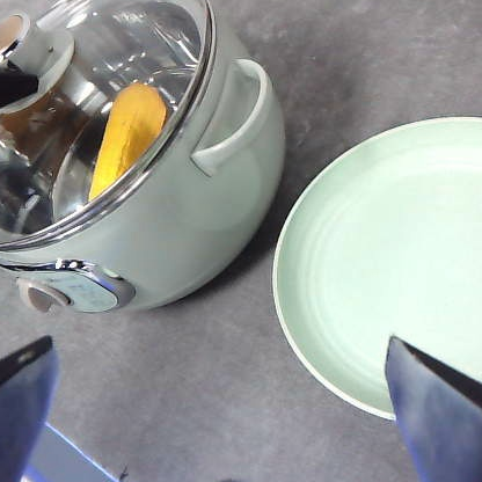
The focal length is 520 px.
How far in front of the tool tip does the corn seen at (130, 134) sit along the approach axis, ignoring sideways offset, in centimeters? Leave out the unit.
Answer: 29.7
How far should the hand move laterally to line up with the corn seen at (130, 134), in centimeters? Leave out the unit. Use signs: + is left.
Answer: 7.1
